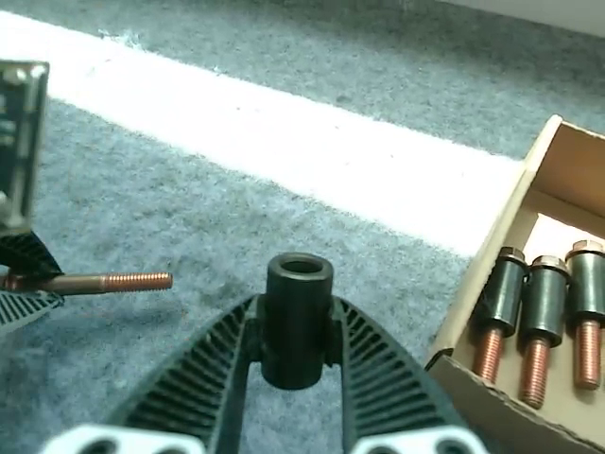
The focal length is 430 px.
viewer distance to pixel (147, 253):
22.8 centimetres.
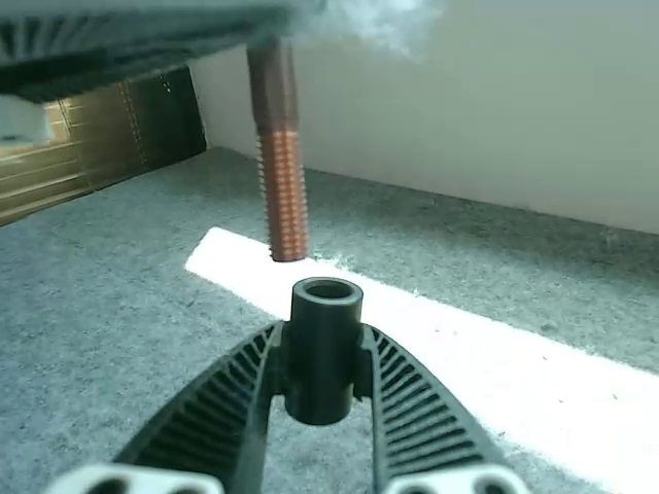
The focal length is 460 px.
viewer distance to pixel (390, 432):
8.7 centimetres.
